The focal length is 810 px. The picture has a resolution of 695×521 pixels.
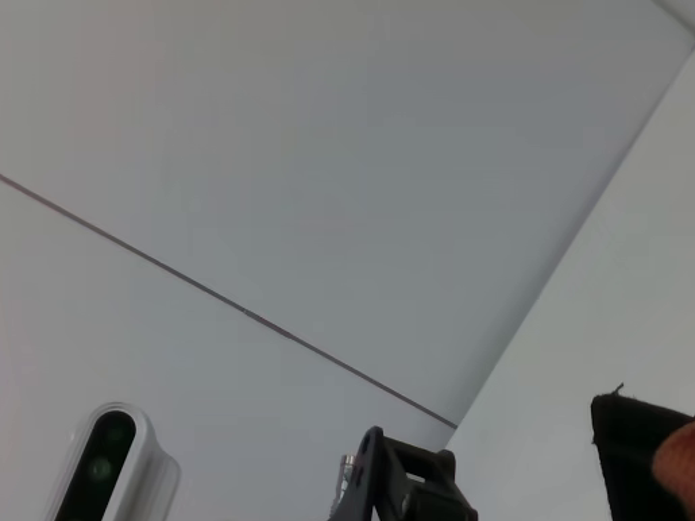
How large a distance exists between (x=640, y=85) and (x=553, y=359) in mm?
272

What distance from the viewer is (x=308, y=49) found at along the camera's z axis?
2.201 ft

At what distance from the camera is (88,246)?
65.6cm

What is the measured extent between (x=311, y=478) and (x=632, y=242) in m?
0.341

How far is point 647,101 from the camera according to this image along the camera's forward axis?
73.1cm

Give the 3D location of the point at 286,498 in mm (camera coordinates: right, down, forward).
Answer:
(-54, 211, 722)

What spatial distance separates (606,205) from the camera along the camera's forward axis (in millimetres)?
691

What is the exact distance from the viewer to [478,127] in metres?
0.710

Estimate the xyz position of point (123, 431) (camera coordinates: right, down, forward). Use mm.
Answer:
(-82, 63, 303)

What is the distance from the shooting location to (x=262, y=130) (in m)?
0.673

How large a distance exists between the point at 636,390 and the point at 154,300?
0.378 metres

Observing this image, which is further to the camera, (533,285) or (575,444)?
(533,285)

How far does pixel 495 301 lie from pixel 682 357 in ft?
0.803

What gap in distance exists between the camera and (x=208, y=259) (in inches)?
26.72

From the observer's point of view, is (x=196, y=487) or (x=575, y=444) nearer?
(x=575, y=444)

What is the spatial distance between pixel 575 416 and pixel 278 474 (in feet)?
0.911

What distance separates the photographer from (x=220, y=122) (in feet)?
2.181

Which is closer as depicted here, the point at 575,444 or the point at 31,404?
the point at 575,444

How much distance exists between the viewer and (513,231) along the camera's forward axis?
2.397 ft

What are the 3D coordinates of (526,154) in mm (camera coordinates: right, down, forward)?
(159, -94, 722)

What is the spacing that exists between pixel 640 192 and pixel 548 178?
0.310ft
